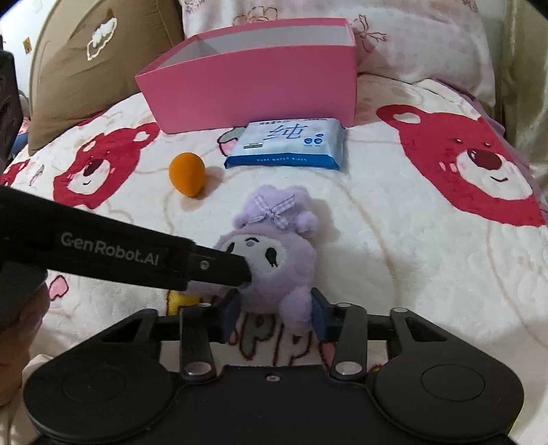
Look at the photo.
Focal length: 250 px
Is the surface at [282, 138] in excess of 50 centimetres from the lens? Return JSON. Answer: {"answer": false}
